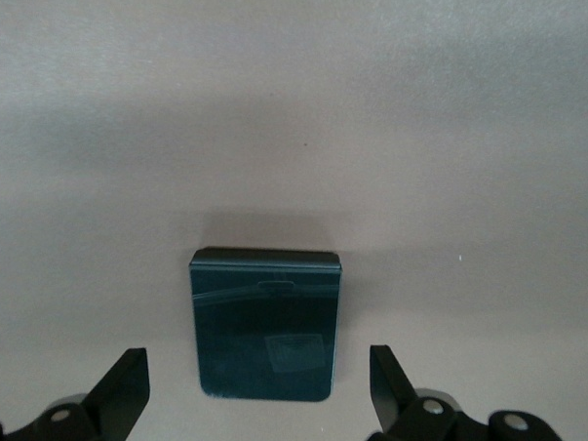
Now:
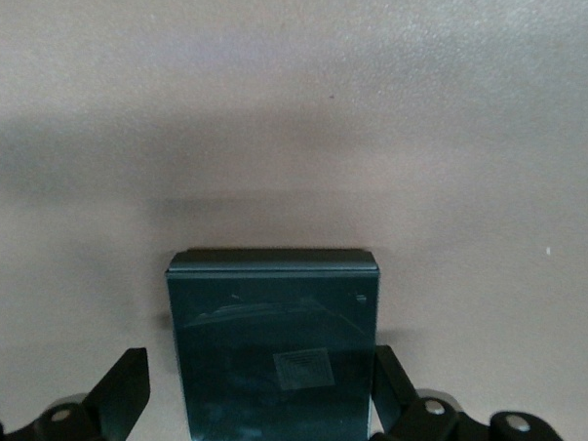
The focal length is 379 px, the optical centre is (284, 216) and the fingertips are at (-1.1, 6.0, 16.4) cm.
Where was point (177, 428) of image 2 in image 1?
[187, 382]
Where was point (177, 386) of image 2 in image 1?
[189, 350]
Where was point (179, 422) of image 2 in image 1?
[190, 377]
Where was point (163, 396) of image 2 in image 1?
[176, 358]
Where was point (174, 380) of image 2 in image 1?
[186, 346]
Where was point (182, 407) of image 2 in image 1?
[195, 363]
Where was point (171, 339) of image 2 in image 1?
[190, 314]
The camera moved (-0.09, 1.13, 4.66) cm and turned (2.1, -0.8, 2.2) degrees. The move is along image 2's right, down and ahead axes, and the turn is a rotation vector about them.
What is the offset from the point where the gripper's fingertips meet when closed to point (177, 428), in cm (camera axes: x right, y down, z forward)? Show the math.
Same point in image 1: (187, 382)
Lens distortion: small
Without the rotation = (187, 382) rotated by (-2.1, 0.8, -2.2) degrees = (198, 402)
Disparity in y = 402 − 428 = -26 px
Pixels from centre = 402 − 216 = 186 px
Depth = (focal length × move down − pixels from centre × move ahead) ÷ disparity = (379 × 1.13 − 186 × 4.66) ÷ (-26) = (428.27 − 866.76) ÷ (-26) = -438.49 ÷ (-26) = 16.9 cm
Right of the camera = (x − centre x) × depth ÷ focal length = (177 − 284) × 16.9 ÷ 379 = -4.8 cm
Down from the camera = (y − centre y) × depth ÷ focal length = (428 − 216) × 16.9 ÷ 379 = 9.5 cm
From the fingertips = (right, down, depth) − fingertips = (-4.8, 9.5, 16.9) − (-1.1, 6.0, 16.4) = (-3.7, 3.5, 0.5) cm
If I closed now, would that point be between the fingertips? no
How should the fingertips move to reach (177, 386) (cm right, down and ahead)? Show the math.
Same point in image 1: (189, 350)
Lens distortion: small
Without the rotation = (189, 350) rotated by (-2.1, 0.8, -2.2) degrees = (199, 369)
Disparity in x = 199 − 177 = 22 px
Pixels from centre = 199 − 284 = -85 px
Depth = (focal length × move right − pixels from centre × move ahead) ÷ disparity = (379 × (-0.09) − (-85) × 4.66) ÷ 22 = (-34.11 − (-396.1)) ÷ 22 = 361.99 ÷ 22 = 16.5 cm
Right of the camera = (x − centre x) × depth ÷ focal length = (177 − 284) × 16.5 ÷ 379 = -4.7 cm
Down from the camera = (y − centre y) × depth ÷ focal length = (386 − 216) × 16.5 ÷ 379 = 7.4 cm
From the fingertips = (right, down, depth) − fingertips = (-4.7, 7.4, 16.5) − (-1.1, 6.0, 16.4) = (-3.6, 1.4, 0.1) cm
If I closed now, would that point be between the fingertips? maybe
